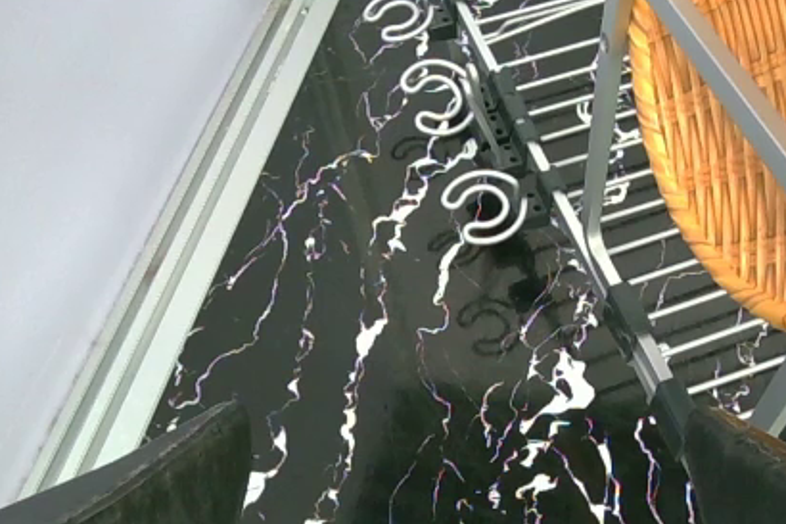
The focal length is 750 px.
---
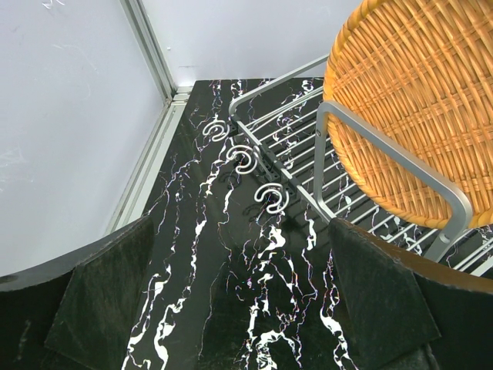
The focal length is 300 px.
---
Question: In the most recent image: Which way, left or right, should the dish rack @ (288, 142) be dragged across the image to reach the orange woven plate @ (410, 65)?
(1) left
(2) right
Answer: (2) right

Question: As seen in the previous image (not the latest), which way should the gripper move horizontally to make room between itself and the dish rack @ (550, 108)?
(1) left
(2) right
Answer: (1) left

